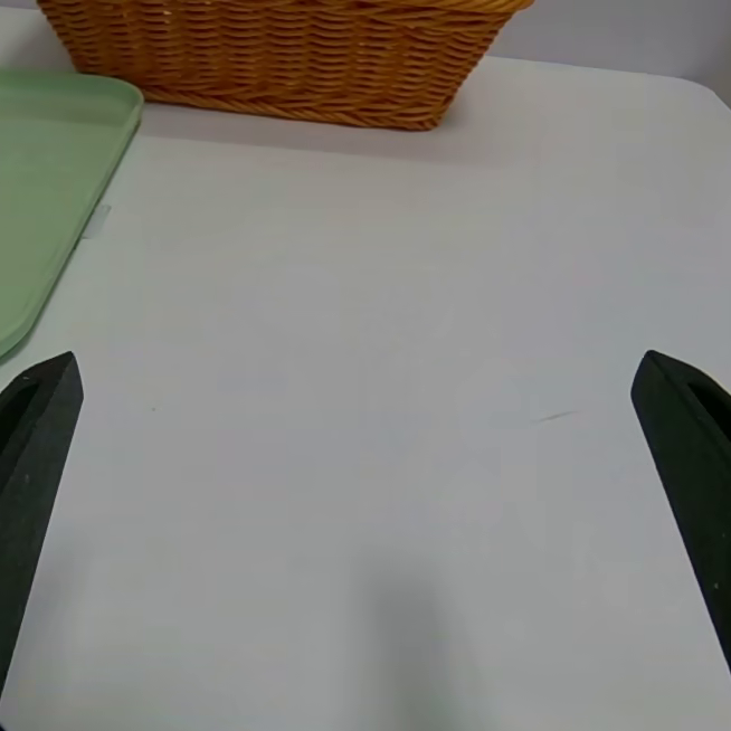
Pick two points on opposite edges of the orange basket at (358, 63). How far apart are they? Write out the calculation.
Actual size ≈ 23.6 cm
Edges: (75, 64), (474, 64)
Size in pixels = 474 − 75 = 399 px
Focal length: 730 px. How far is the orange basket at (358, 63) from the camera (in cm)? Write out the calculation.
Depth = focal length × actual size / size in pixels = 730 × 23.6 / 399 = 43.2 cm
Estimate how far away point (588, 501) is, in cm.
23.2
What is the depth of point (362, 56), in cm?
40.7
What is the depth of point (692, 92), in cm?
56.7
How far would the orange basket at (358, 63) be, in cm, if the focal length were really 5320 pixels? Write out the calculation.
Depth = focal length × actual size / size in pixels = 5320 × 23.6 / 399 = 314.7 cm
